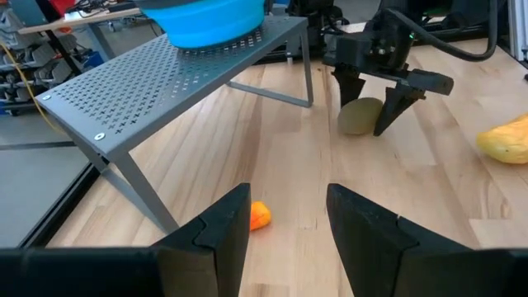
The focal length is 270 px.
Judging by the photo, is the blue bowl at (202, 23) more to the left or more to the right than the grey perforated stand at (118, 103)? right
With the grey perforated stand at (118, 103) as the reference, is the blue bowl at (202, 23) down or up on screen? up
